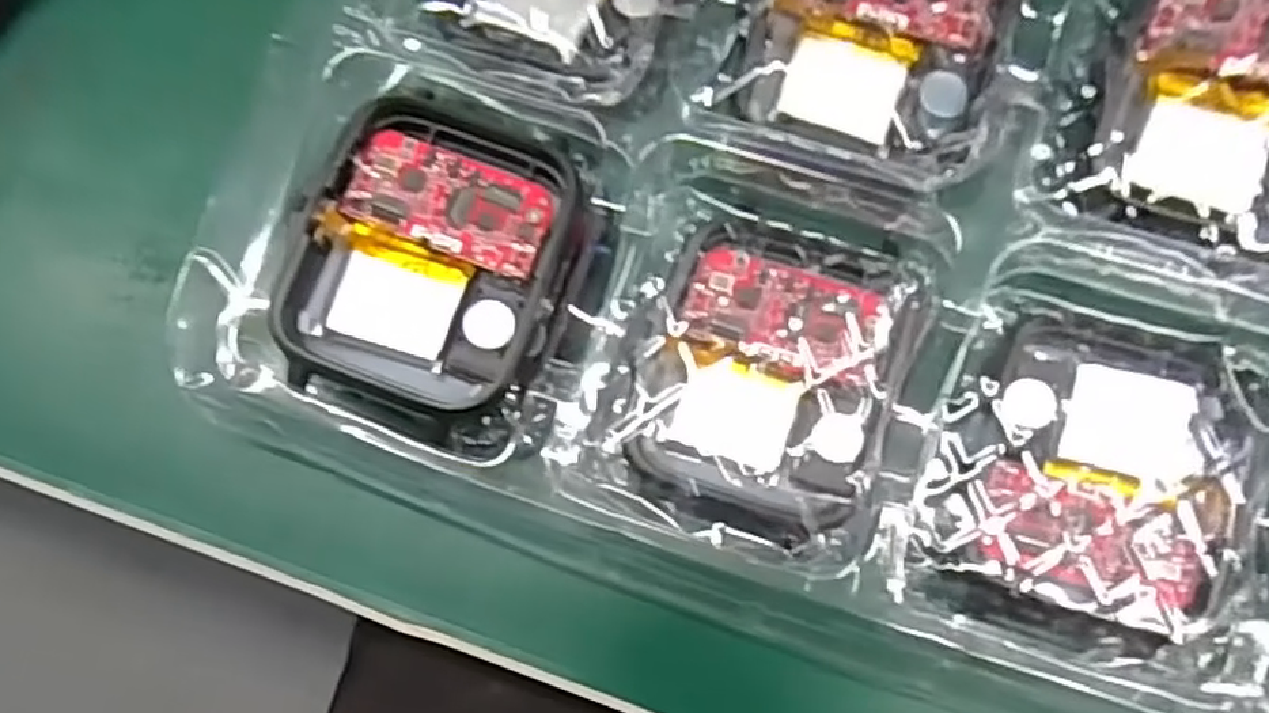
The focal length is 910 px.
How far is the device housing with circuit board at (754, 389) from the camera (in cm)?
13.7
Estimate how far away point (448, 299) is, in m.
0.130
